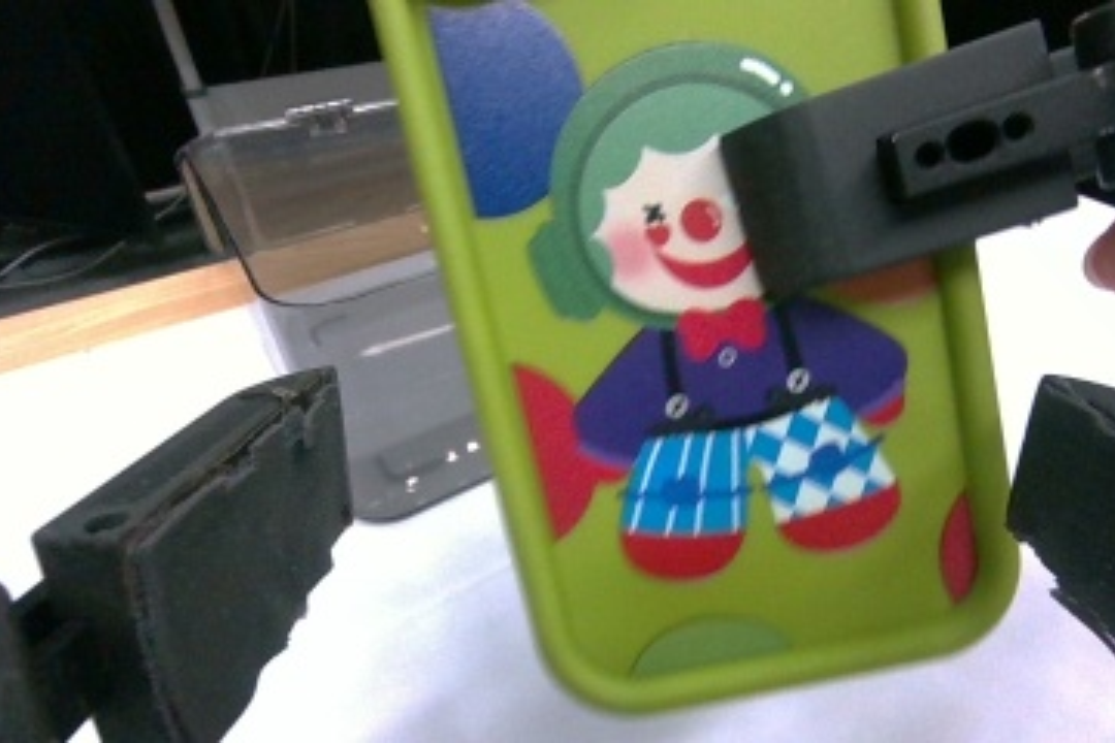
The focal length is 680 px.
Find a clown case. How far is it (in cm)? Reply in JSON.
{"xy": [744, 447], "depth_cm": 9.0}
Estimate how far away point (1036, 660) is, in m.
0.21
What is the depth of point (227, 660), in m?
0.07
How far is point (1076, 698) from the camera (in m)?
0.21
